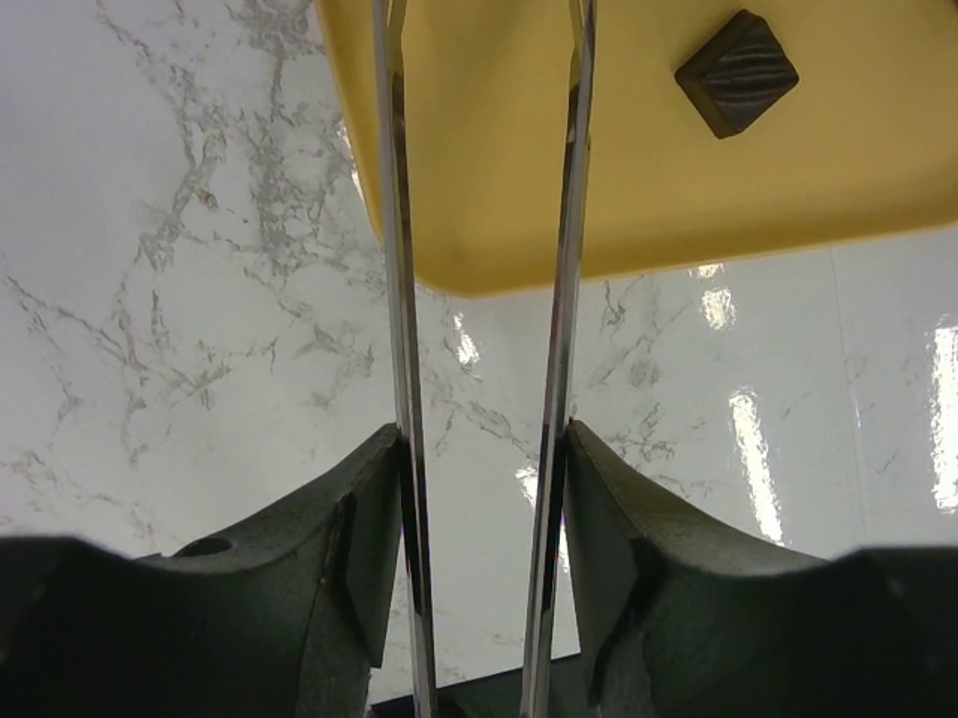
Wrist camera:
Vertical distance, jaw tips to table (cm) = 8.6
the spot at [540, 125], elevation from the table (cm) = 0.0
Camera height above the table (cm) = 20.6
